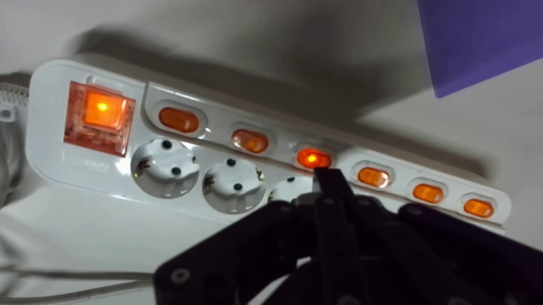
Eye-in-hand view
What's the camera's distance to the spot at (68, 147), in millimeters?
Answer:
It's about 173 millimeters away.
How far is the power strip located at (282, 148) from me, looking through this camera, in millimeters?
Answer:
Close to 190 millimeters.
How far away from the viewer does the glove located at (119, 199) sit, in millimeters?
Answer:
I'd need a view that shows the glove, and this one doesn't.
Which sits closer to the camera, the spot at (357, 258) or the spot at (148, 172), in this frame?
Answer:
The spot at (357, 258) is nearer.
